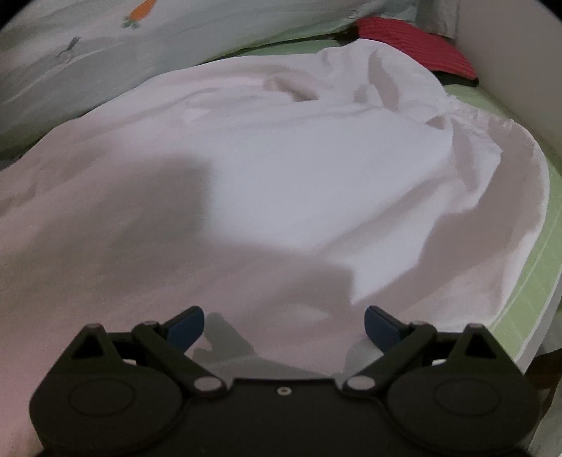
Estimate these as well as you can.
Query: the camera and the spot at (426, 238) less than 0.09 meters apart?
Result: Nope.
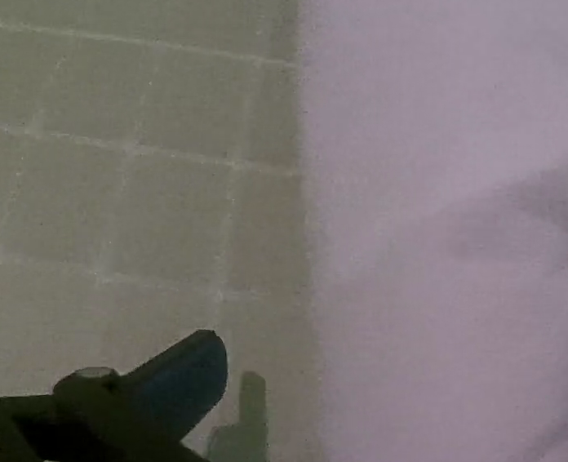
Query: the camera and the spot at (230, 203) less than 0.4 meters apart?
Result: Yep.
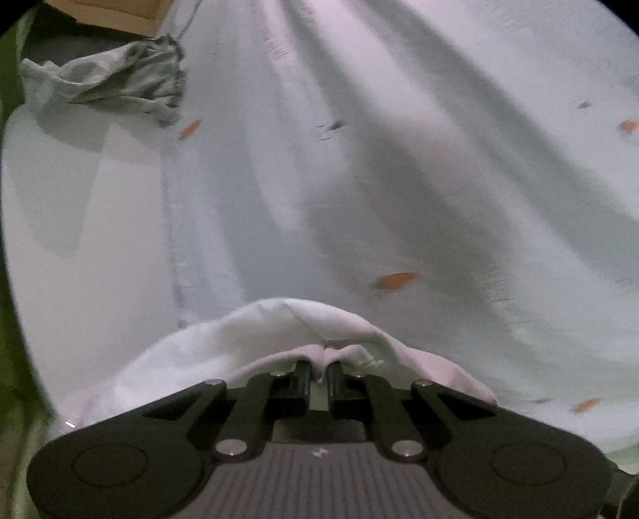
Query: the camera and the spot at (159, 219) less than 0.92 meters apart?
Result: Yep.
